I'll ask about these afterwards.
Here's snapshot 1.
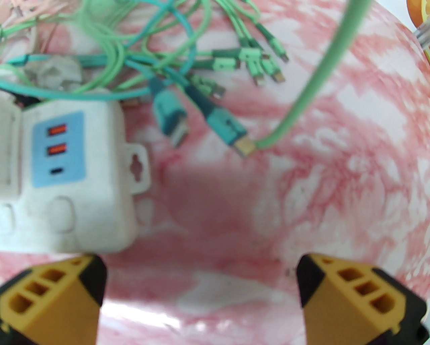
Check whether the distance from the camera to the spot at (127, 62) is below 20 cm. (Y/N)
Y
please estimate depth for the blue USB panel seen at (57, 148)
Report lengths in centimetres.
8.7
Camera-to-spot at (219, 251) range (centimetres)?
11.8
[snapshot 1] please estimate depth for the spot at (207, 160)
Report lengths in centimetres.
12.6
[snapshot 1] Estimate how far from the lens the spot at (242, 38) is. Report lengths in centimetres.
13.9
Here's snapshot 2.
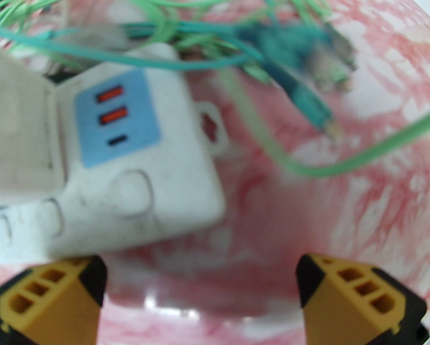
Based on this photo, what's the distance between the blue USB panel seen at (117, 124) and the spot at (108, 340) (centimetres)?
13.0
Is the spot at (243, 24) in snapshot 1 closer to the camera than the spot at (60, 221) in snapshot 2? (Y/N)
N
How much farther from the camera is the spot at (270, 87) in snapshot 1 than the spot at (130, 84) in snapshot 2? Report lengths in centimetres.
5.9
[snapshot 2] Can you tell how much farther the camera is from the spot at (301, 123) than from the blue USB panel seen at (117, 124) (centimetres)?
3.1
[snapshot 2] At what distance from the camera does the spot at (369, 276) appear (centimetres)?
5.6
